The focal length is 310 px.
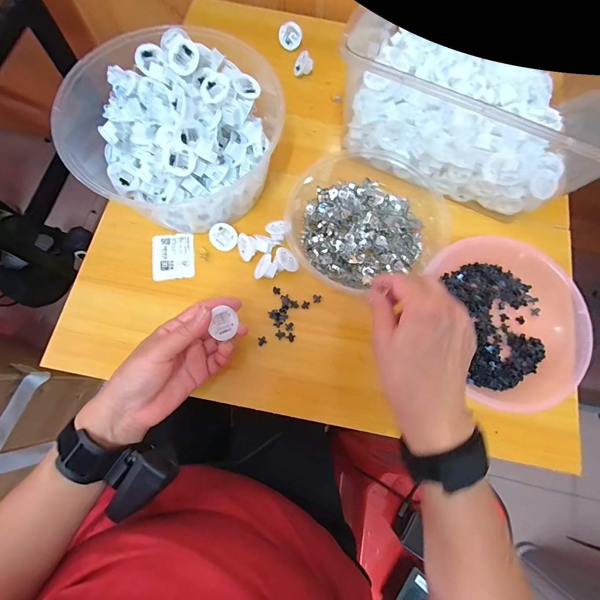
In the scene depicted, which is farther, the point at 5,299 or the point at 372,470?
the point at 5,299

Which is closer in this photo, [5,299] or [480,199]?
[480,199]

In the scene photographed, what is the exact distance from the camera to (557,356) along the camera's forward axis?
353 mm

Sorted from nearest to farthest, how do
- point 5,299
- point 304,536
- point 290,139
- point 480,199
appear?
point 304,536
point 480,199
point 290,139
point 5,299

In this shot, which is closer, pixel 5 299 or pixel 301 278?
pixel 301 278

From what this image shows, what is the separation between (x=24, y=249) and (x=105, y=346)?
1.493 ft

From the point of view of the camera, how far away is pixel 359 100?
1.276 feet

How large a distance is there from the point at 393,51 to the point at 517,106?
7.03 inches

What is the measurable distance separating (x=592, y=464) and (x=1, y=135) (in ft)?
6.230

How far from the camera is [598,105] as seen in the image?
44.5cm

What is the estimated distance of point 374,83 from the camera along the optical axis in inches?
15.36

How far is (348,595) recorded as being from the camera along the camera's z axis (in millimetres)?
305

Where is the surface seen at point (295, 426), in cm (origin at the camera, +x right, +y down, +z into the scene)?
(-0.5, 16.5, 41.0)

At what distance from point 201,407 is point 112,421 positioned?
17.5 cm

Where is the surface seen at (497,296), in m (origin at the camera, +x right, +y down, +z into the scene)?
(0.242, -0.005, 0.384)

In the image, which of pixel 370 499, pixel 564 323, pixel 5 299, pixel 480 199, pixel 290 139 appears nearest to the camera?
pixel 564 323

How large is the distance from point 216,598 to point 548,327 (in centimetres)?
42.1

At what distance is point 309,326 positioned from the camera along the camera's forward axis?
36.6 cm

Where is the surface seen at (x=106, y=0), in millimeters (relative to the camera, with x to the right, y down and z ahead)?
(-346, -534, 559)

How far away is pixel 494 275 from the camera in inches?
15.28

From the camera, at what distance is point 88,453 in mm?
255

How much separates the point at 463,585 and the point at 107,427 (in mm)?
290

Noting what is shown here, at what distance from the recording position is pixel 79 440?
9.92 inches
